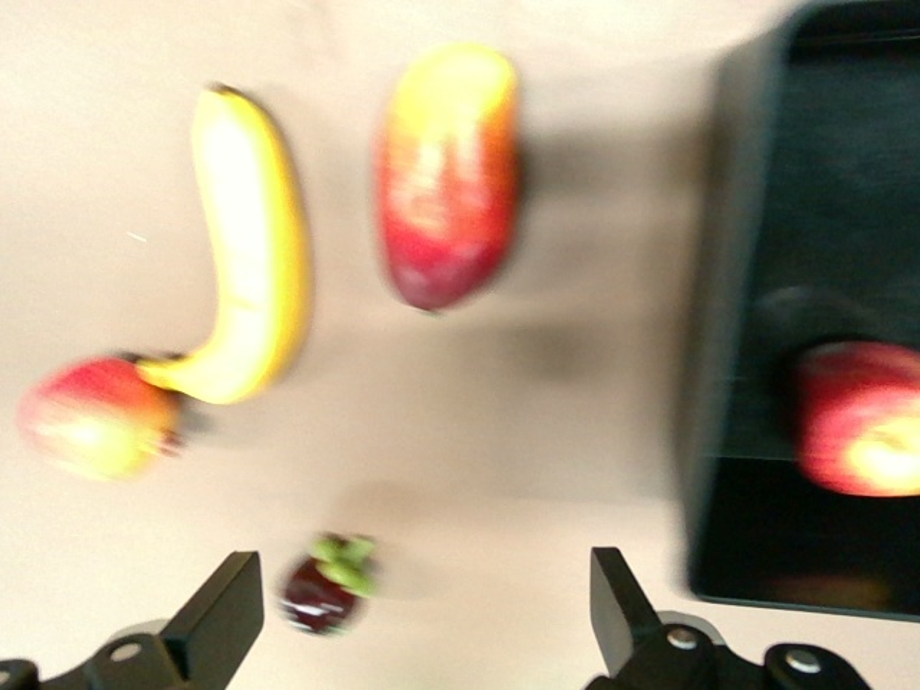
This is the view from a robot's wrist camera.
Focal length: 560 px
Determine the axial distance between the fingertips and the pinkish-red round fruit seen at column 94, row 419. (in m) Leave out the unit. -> 0.166
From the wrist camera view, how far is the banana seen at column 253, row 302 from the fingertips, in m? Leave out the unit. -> 0.195
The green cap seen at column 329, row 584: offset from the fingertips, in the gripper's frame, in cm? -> left 8.5, then down 12.1, then forward 21.6
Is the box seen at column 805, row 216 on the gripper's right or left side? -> right
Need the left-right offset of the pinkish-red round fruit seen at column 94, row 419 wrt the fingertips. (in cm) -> left 21.1
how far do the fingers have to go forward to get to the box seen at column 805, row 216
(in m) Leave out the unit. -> 0.112
